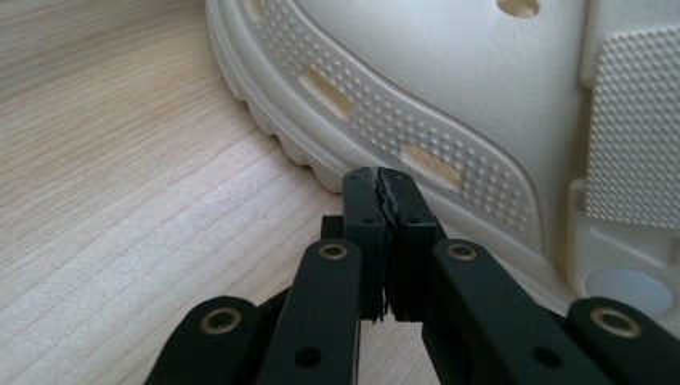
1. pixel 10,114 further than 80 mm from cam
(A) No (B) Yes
(B) Yes
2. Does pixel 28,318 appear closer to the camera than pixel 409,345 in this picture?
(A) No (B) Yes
(B) Yes
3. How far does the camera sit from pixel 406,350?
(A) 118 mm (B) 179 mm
(A) 118 mm
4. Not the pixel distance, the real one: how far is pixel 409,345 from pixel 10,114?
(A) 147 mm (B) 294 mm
(A) 147 mm
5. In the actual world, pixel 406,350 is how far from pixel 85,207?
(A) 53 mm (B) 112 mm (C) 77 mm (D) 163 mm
(B) 112 mm
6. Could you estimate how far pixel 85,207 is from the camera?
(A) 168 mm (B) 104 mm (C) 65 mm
(B) 104 mm
